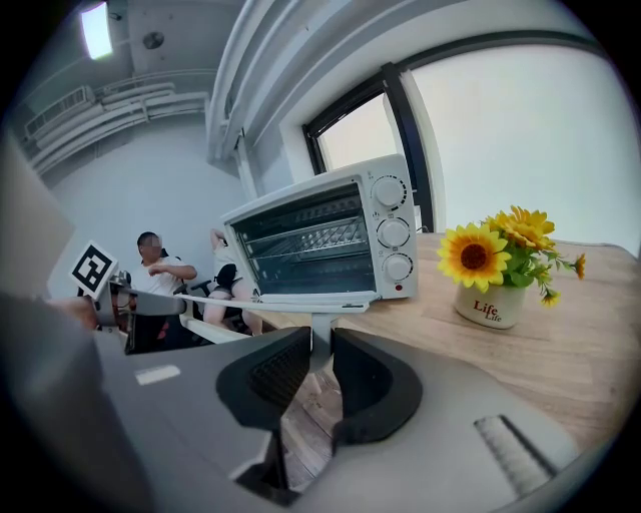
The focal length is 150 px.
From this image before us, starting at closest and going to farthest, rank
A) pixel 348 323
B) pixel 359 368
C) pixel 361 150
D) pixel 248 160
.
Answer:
pixel 359 368
pixel 348 323
pixel 361 150
pixel 248 160

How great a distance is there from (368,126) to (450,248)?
45.72 inches

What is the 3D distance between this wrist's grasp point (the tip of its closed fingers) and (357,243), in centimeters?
19.1

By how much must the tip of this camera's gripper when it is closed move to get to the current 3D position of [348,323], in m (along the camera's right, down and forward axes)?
(0.055, 0.084, 0.168)

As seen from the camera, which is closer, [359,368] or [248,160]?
[359,368]

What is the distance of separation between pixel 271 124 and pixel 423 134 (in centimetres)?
132.0

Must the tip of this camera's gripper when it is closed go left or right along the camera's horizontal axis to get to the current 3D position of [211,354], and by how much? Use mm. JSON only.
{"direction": "left", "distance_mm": 47}

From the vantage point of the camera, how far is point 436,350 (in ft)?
0.544

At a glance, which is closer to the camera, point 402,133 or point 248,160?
point 402,133

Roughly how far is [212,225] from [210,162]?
2.818 ft

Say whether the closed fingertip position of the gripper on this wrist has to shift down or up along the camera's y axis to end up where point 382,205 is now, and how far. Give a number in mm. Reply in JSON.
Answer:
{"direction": "up", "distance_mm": 124}

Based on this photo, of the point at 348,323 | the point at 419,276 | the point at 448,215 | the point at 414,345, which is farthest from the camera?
the point at 448,215

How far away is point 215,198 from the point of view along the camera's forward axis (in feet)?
5.351

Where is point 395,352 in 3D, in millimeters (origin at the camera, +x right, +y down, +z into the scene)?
(38, 52, 66)

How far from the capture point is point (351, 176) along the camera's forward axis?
0.709 feet

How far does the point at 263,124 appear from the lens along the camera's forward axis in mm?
1248

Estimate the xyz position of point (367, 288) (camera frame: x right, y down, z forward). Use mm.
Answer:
(90, 73, 300)

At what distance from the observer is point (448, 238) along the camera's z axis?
0.177 meters

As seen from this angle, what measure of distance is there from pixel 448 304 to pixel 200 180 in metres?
2.405

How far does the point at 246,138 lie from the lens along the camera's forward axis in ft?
4.673

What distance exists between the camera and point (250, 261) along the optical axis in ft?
1.246

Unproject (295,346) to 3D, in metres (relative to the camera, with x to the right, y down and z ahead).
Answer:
(-0.017, 0.059, 0.085)

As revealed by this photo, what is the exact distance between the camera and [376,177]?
0.669 feet

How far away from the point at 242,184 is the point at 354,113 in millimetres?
1462

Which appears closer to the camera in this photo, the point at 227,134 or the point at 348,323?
the point at 348,323

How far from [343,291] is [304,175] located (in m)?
1.264

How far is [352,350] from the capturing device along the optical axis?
0.266 ft
